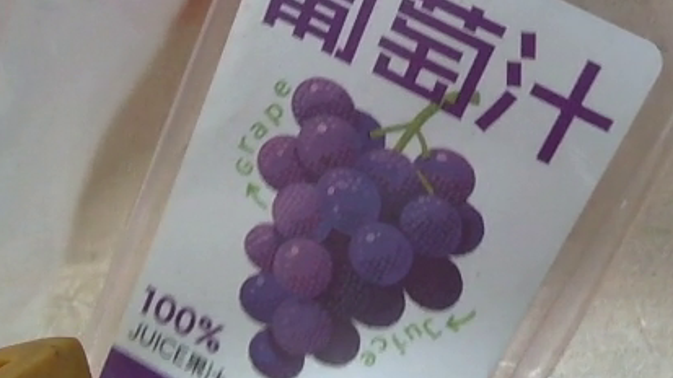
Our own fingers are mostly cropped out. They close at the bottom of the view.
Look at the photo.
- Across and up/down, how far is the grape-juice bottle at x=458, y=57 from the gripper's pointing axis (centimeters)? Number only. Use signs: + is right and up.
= 0.6, 4.6
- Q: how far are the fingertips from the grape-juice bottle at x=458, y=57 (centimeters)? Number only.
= 4.7
